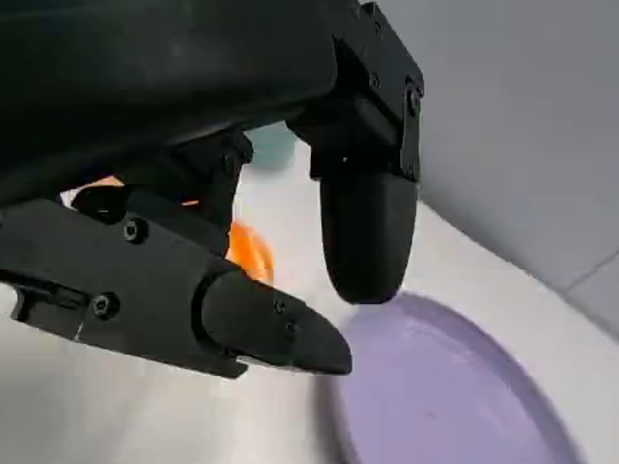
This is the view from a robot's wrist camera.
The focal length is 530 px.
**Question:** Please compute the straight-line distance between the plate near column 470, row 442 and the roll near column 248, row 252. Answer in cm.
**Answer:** Straight line: 16.9 centimetres.

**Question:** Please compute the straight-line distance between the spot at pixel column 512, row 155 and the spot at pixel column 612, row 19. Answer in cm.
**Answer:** Straight line: 14.2 centimetres.

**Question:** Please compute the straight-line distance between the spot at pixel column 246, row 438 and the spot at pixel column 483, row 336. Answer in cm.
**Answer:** Straight line: 19.3 centimetres.

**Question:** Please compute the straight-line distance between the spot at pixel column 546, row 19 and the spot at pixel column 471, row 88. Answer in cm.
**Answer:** Straight line: 8.6 centimetres.

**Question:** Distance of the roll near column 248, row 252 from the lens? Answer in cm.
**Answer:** I'd estimate 26.3 centimetres.

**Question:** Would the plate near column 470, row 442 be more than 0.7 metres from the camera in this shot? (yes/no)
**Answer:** no

